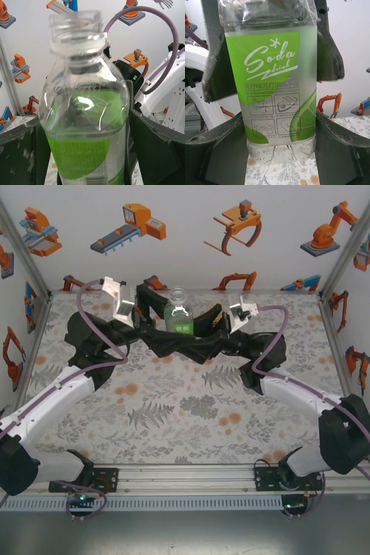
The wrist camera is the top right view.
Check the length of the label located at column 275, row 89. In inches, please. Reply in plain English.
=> The estimated length of the label located at column 275, row 89 is 2.9 inches.
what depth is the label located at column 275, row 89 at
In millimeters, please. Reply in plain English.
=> The camera is separated from the label located at column 275, row 89 by 91 millimeters.
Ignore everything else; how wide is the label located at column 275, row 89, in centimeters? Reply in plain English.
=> Edge to edge, the label located at column 275, row 89 spans 5.0 centimeters.
